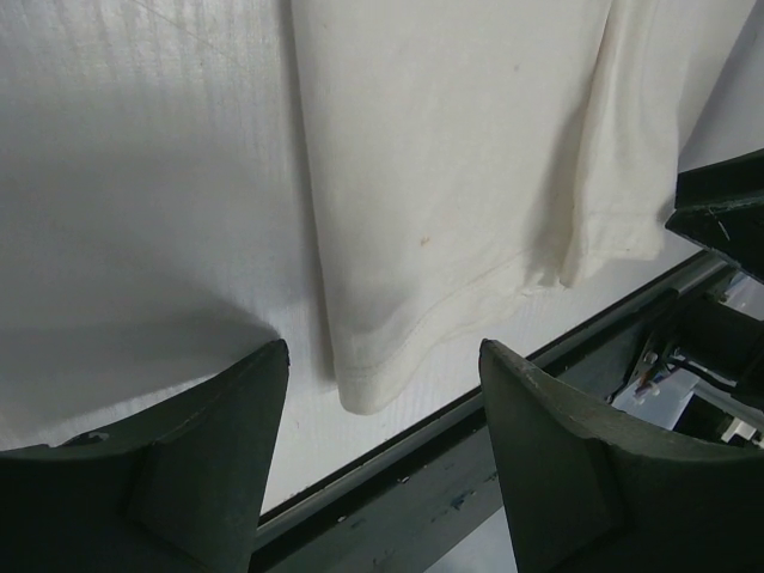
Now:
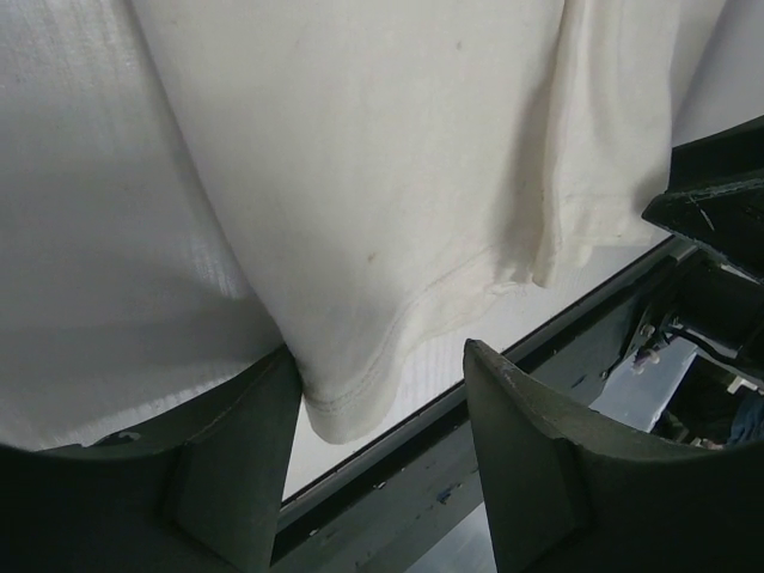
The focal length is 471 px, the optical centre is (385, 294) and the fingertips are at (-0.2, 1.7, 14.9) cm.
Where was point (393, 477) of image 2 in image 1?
[416, 474]
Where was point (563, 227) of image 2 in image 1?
[588, 235]
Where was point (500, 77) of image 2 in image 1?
[545, 98]
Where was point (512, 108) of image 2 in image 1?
[552, 127]
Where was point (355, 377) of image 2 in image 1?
[391, 349]
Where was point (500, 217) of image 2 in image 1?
[534, 223]
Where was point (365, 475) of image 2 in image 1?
[389, 469]
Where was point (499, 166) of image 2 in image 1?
[536, 178]
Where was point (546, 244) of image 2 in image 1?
[575, 248]
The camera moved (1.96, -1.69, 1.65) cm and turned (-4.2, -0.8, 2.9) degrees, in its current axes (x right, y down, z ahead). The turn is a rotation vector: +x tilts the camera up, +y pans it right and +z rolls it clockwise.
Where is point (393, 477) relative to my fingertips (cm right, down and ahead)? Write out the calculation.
Same point in image 1: (416, 474)
Lens distortion: small
With the camera's turn undone = (416, 474) rotated by (4.2, 0.8, -2.9) degrees = (430, 434)
Disparity in y = 434 − 477 = -43 px
Pixels from centre = 434 − 294 = 140 px
Depth = (focal length × move down − pixels from centre × move ahead) / disparity = (471 × (-1.69) − 140 × 1.65) / (-43) = (-795.99 − 231) / (-43) = -1026.99 / (-43) = 23.9 cm
Right of the camera = (x − centre x) × depth / focal length = (393 − 385) × 23.9 / 471 = 0.4 cm
Down from the camera = (y − centre y) × depth / focal length = (477 − 294) × 23.9 / 471 = 9.3 cm
Offset = (right, down, depth) − fingertips = (0.4, 9.3, 23.9) − (-0.2, 1.7, 14.9) = (0.6, 7.6, 9.0) cm
If I closed now, would that point be between the fingertips? no
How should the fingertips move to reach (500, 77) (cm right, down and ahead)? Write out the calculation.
Same point in image 1: (545, 98)
Lens distortion: small
With the camera's turn undone = (545, 98) rotated by (4.2, 0.8, -2.9) degrees = (547, 47)
Disparity in x = 547 − 500 = 47 px
Pixels from centre = 547 − 385 = 162 px
Depth = (focal length × move right − pixels from centre × move ahead) / disparity = (471 × 1.96 − 162 × 1.65) / 47 = (923.16 − 267.3) / 47 = 655.86 / 47 = 14.0 cm
Right of the camera = (x − centre x) × depth / focal length = (500 − 385) × 14.0 / 471 = 3.4 cm
Down from the camera = (y − centre y) × depth / focal length = (77 − 294) × 14.0 / 471 = -6.5 cm
Offset = (right, down, depth) − fingertips = (3.4, -6.5, 14.0) − (-0.2, 1.7, 14.9) = (3.6, -8.2, -0.9) cm
If I closed now, would that point be between the fingertips? no
